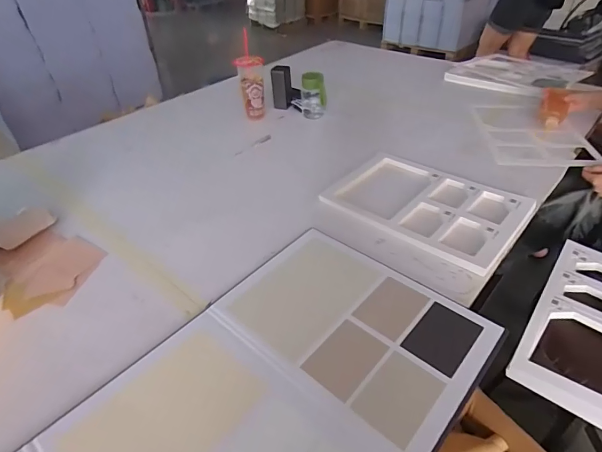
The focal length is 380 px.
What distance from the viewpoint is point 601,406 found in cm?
63.5

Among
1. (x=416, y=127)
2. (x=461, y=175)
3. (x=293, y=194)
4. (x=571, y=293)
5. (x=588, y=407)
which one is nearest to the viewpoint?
(x=588, y=407)

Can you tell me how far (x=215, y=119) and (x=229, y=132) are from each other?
2.47 inches

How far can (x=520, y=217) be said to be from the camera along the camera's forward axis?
2.488 feet

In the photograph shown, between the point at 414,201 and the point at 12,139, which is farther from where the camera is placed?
the point at 12,139

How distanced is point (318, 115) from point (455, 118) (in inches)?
15.99

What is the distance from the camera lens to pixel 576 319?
739 mm

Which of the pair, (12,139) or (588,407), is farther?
(12,139)

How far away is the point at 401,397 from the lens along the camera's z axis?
0.498m

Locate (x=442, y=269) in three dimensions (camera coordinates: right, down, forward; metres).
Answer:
(0.259, 0.079, 0.698)

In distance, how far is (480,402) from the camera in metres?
0.854

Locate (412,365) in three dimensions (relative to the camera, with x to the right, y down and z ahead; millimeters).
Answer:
(156, 195, 533)

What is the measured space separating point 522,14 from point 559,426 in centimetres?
244.4

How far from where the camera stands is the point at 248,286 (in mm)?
671

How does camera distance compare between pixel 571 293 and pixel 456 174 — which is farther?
pixel 456 174

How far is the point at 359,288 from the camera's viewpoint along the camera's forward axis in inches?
24.97

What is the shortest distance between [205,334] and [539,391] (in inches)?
23.59

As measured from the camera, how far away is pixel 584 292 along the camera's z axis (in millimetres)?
781

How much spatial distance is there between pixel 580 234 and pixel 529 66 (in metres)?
0.715

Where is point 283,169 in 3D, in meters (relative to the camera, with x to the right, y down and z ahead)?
(-0.047, -0.153, 1.034)

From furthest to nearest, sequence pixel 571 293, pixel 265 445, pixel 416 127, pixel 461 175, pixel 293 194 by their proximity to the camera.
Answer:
pixel 416 127 > pixel 293 194 > pixel 461 175 > pixel 571 293 > pixel 265 445

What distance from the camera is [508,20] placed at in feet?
7.808

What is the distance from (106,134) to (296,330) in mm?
851
